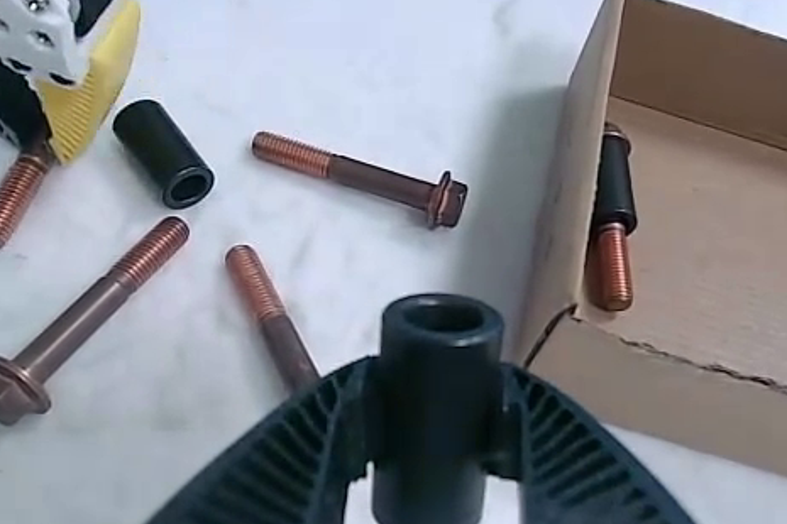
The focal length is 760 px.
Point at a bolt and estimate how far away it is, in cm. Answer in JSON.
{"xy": [439, 198], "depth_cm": 25.3}
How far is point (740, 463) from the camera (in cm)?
23.7
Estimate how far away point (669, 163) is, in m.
0.305
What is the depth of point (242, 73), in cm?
28.6
